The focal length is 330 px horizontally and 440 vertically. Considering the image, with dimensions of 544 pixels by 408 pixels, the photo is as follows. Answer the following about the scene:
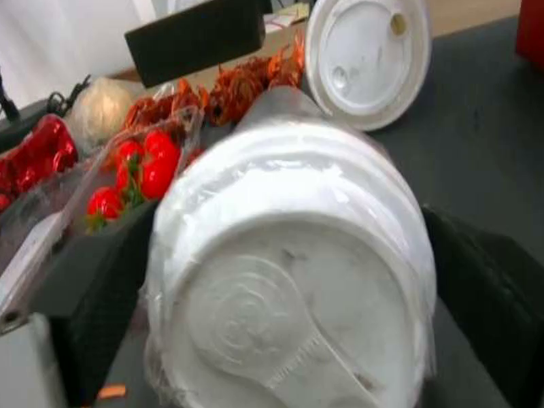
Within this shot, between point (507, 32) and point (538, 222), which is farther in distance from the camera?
point (507, 32)

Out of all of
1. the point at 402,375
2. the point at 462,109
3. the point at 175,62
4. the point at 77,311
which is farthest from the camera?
the point at 175,62

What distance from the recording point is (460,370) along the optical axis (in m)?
0.132

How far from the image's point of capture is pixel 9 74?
756mm

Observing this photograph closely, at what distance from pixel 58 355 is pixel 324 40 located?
226 millimetres

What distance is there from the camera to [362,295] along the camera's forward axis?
9.1 cm

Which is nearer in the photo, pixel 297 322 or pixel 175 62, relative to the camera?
pixel 297 322

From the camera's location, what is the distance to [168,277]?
0.093m

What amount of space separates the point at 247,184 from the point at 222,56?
51.9 cm

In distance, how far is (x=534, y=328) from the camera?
7.6cm

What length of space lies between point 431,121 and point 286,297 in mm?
208

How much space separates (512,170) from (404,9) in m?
0.104

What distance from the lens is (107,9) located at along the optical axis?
626 mm

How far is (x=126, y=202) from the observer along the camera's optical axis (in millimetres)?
257

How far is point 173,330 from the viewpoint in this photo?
0.313ft

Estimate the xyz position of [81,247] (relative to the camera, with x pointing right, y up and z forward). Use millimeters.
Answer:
(-55, -9, 93)

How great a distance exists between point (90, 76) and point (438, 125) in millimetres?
704

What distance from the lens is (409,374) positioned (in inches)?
3.75

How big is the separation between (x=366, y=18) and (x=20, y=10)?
78.6cm

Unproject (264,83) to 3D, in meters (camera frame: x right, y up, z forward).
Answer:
(-0.009, 0.098, 0.360)

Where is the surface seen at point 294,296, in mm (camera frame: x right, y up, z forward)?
(6, -19, 91)

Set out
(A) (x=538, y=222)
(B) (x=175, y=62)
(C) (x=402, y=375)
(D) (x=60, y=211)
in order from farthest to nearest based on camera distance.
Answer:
1. (B) (x=175, y=62)
2. (D) (x=60, y=211)
3. (A) (x=538, y=222)
4. (C) (x=402, y=375)
